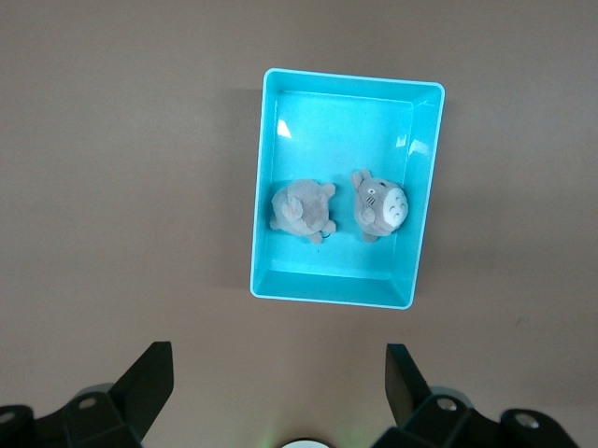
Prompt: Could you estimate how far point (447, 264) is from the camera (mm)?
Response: That's 631 millimetres.

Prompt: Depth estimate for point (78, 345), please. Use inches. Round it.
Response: Somewhere near 26 inches.

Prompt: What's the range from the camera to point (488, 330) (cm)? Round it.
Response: It's roughly 65 centimetres from the lens.

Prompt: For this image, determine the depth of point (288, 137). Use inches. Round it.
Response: Its depth is about 23 inches.

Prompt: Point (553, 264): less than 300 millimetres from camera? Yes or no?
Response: no

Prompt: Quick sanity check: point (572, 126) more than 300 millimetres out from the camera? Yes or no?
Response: yes

